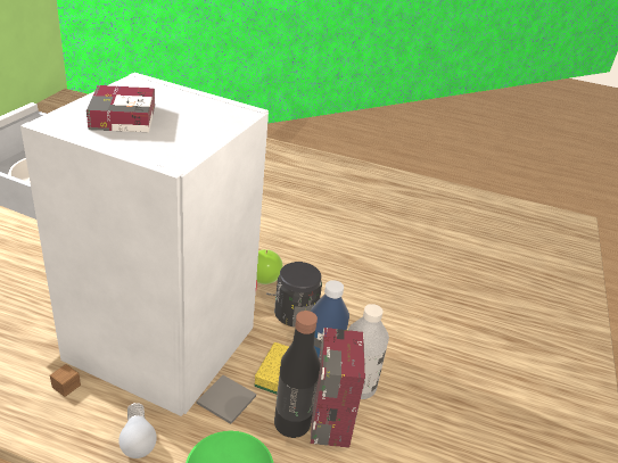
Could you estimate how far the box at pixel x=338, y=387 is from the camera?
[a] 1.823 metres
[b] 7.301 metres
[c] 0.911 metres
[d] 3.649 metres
c
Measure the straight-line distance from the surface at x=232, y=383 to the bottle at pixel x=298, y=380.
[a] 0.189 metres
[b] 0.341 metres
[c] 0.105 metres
a
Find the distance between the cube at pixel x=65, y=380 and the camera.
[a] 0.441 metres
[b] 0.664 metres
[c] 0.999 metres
c
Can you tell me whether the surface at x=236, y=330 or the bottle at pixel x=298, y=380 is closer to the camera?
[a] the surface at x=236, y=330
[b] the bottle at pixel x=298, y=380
b
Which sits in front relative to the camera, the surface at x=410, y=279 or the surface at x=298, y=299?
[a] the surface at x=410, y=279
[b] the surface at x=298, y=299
b
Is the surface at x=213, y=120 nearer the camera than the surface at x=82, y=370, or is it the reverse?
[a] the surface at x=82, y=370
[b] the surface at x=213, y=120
b
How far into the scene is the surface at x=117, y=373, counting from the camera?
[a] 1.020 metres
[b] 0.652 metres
a
